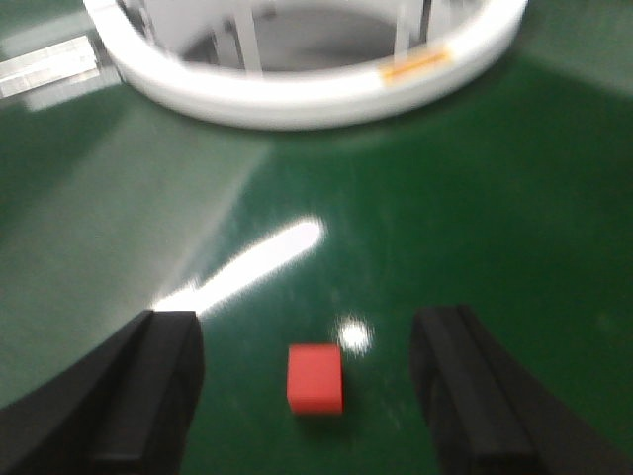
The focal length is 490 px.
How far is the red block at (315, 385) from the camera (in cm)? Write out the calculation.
True size ≈ 4.5 cm
Opposite edges: (315, 344), (315, 413)
Size in the image = 413 - 344 = 69 px
Distance = focal length · true size / size in the image = 490 · 4.5 / 69 = 32.0 cm
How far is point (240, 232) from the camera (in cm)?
44.5
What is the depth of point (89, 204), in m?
0.48
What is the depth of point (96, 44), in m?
0.65
